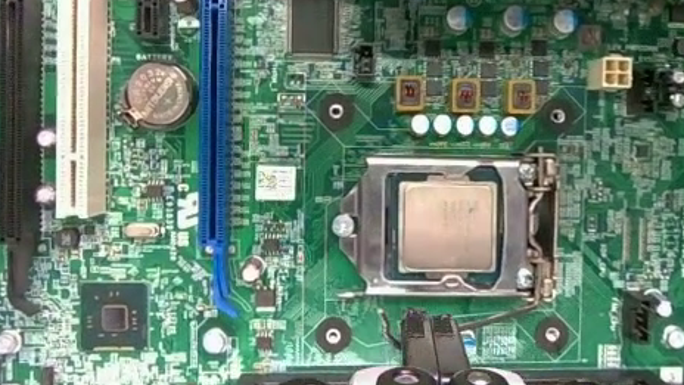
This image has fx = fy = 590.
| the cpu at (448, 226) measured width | 3 centimeters |
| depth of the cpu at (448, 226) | 19 centimeters |
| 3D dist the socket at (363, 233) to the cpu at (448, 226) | 3 centimeters |
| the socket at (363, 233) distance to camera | 20 centimeters |
